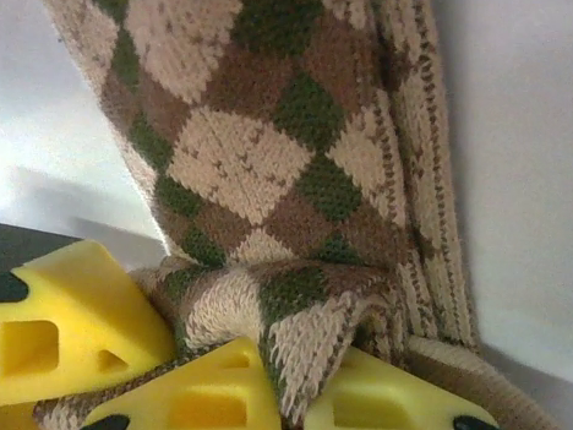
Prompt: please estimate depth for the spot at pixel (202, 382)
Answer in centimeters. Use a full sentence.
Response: Seen from the camera, the spot at pixel (202, 382) lies at a depth of 7.3 centimeters.

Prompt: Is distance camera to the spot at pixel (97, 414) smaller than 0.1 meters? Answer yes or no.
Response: Yes.

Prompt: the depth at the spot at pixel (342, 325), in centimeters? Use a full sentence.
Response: Looking through the camera, the spot at pixel (342, 325) is about 7.1 centimeters away.

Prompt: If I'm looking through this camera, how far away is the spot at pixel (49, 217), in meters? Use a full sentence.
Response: The spot at pixel (49, 217) has a depth from the camera of 0.176 meters.

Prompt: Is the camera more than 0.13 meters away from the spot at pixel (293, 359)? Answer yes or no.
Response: No.

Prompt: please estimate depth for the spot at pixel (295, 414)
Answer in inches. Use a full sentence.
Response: The distance from the camera to the spot at pixel (295, 414) is 2.7 inches.

